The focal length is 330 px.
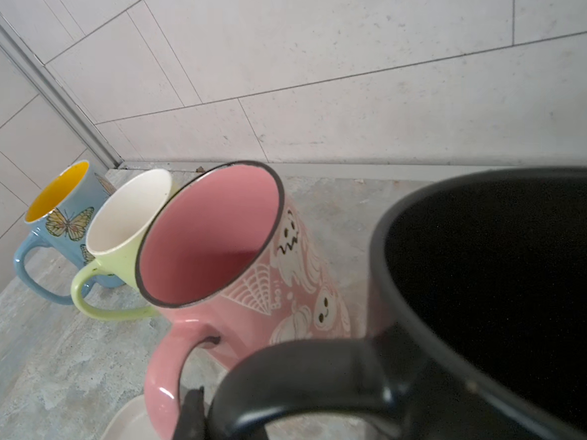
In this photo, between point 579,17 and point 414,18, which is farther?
point 414,18

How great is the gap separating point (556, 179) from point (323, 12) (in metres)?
0.23

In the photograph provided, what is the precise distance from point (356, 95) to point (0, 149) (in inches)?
23.17

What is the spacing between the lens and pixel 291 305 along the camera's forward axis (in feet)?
0.52

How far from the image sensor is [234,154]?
0.45m

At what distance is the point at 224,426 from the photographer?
0.07 m

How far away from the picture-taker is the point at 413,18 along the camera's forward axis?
250mm

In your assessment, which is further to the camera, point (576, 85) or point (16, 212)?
point (16, 212)

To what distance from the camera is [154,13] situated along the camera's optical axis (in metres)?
0.33

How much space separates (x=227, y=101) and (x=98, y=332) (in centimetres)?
28.1

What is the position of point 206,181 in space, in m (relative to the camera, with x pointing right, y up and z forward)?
(-0.053, 0.021, 0.192)

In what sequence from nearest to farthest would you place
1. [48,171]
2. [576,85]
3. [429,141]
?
1. [576,85]
2. [429,141]
3. [48,171]

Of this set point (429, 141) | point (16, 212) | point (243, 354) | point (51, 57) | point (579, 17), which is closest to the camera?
point (243, 354)

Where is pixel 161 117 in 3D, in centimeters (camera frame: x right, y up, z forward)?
(-19.9, 14.3, 46.8)

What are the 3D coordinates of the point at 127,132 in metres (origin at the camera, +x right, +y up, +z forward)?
(-0.301, 0.147, 0.555)

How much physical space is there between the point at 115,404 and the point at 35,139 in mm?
513

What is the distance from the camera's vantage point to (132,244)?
0.21m

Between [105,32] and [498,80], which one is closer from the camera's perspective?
[498,80]

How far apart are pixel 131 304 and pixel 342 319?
0.23m

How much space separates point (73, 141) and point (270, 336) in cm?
63.1

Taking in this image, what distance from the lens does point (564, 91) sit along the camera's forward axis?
0.822ft

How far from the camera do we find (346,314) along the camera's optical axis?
8.62 inches

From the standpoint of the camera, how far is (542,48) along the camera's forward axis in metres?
0.24
